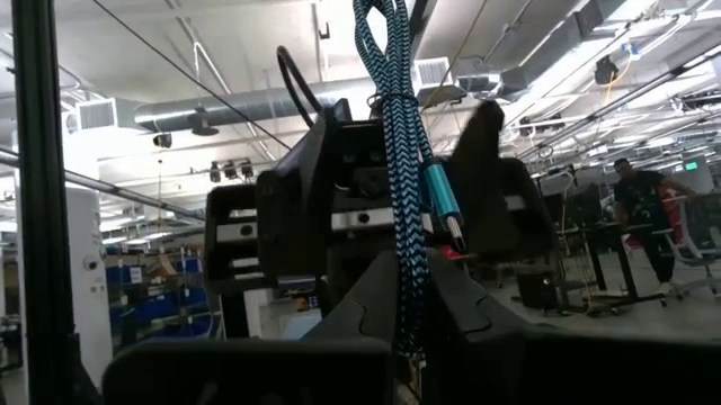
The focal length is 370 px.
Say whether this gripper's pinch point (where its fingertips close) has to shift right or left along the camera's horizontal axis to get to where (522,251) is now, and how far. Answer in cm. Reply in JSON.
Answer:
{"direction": "right", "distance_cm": 7.0}

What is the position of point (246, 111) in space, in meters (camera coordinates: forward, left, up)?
(3.380, 1.110, 0.859)

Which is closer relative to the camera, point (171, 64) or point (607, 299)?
point (171, 64)

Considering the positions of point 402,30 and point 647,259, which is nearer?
point 402,30

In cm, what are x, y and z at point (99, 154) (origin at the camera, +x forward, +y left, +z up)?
(387.7, 286.6, 53.1)

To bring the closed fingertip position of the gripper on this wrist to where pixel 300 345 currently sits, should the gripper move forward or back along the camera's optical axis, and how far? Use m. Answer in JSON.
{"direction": "back", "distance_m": 0.074}

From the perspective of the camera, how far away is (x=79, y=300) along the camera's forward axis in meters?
3.450

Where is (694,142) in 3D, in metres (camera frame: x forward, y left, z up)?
(4.534, -4.162, 0.779)

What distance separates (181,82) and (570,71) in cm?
412.9

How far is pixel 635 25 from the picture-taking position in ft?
11.487

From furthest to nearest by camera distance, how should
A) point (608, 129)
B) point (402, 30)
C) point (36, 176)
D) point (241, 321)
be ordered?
point (608, 129)
point (241, 321)
point (36, 176)
point (402, 30)

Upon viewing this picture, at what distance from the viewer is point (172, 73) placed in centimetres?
325.6

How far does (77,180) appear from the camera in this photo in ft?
11.661

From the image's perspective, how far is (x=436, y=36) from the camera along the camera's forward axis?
346.6 cm

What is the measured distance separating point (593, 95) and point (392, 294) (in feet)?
19.167

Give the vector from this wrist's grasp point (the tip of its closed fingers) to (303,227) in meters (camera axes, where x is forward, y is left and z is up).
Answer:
(0.065, 0.040, 0.007)

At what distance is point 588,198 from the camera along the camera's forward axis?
4.455 m

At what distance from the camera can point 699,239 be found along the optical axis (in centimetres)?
390.7

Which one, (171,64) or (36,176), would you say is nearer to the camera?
(36,176)

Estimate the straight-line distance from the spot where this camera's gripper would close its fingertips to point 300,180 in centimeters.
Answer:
8.8

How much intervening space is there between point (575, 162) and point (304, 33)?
3.958m

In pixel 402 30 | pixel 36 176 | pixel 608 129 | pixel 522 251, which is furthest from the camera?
pixel 608 129

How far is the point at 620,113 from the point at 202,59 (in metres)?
5.126

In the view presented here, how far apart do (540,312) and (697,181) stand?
8.102ft

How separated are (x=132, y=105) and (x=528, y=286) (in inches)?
200.24

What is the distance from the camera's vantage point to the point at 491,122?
0.460 ft

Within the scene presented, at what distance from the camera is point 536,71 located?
4.042 m
